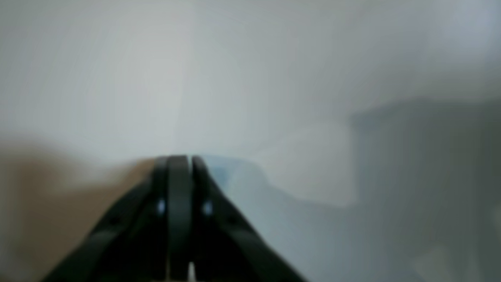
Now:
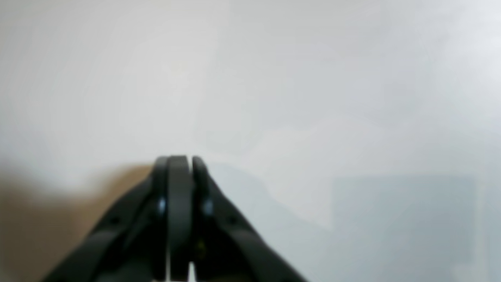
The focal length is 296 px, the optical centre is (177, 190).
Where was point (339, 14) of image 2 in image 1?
[262, 147]
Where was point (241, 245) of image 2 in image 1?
on the gripper
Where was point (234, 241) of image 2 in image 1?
on the gripper
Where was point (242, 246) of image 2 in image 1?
on the gripper
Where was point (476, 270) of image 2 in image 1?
out of view
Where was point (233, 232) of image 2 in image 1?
on the gripper
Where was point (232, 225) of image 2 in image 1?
on the gripper
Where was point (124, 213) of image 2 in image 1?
on the gripper
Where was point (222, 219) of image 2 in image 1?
on the gripper
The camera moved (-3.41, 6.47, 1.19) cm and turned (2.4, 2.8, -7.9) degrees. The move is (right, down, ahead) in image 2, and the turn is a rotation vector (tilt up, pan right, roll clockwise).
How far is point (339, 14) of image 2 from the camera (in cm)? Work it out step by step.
Match in image 1: (262, 147)
Lens distortion: small
With the camera's turn undone = (262, 147) rotated by (-2.4, -2.8, 7.9) degrees = (250, 171)
Disparity in y = 171 - 14 = 157 px
Pixels from centre = 171 - 190 = -19 px
Depth = (focal length × move down - pixels from centre × move ahead) / disparity = (296 × 6.47 - (-19) × 1.19) / 157 = (1915.12 - (-22.61)) / 157 = 1937.73 / 157 = 12.3 cm
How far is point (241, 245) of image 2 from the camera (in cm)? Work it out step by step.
Match in image 1: it moves with the camera, so can't triangulate
Depth ≈ 7.5 cm
